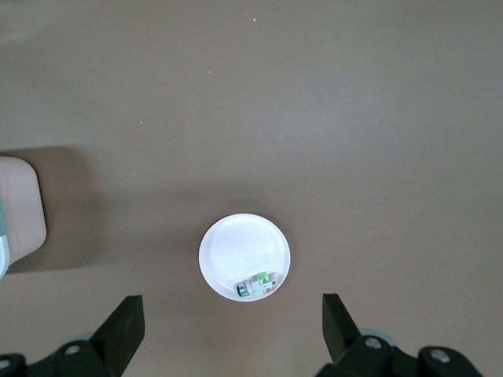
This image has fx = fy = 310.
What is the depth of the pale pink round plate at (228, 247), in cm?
62.3
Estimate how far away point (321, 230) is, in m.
0.614
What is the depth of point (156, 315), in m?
0.650
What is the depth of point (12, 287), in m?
0.653
